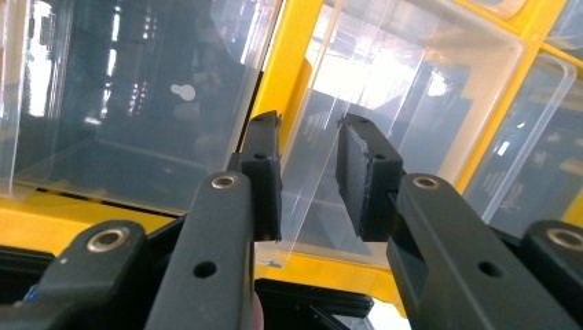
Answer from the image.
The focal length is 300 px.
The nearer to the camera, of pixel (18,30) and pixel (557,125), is pixel (18,30).
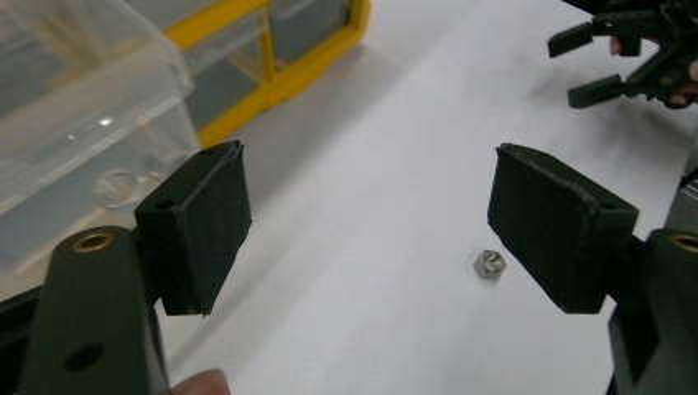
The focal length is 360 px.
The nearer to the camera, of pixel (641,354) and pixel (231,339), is pixel (641,354).
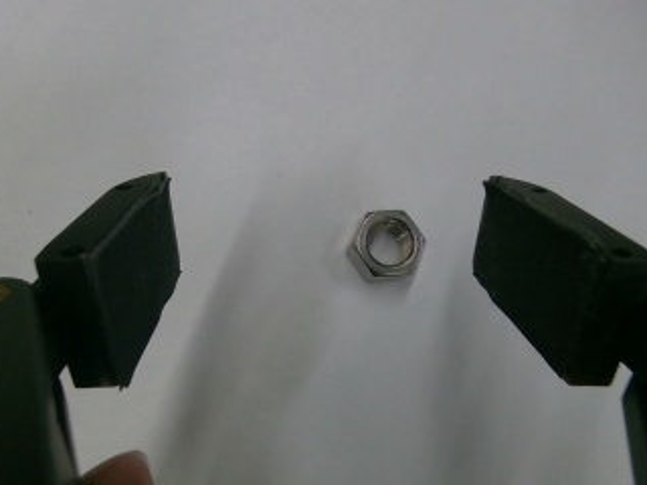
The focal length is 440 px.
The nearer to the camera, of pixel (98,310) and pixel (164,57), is pixel (98,310).
